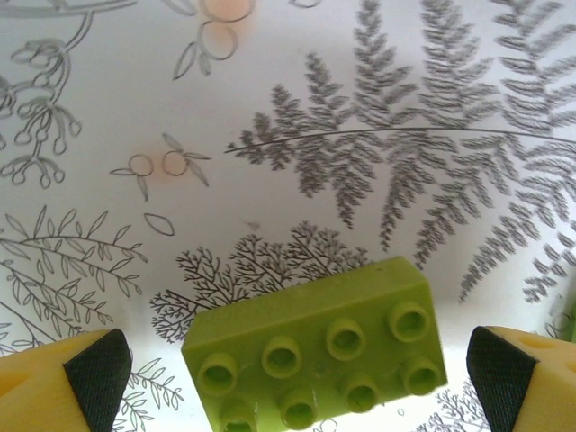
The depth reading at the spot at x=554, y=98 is 3.8 inches.
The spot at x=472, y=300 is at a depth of 4.3 inches.
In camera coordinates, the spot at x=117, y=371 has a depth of 3.5 inches.
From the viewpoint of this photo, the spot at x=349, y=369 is 3.6 inches away.
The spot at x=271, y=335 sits 3.5 inches from the camera.
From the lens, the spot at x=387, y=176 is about 3.9 inches away.
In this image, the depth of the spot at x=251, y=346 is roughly 3.5 inches.
